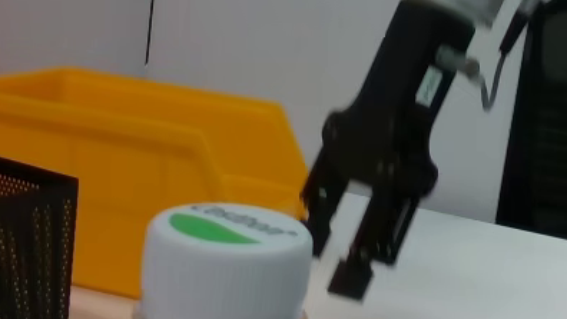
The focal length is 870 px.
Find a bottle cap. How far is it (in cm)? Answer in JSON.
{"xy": [224, 263], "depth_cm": 15.7}
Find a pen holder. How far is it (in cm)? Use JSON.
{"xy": [2, 216], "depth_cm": 38.4}
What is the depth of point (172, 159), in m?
0.526
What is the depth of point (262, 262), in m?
0.160
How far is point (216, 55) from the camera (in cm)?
93.3
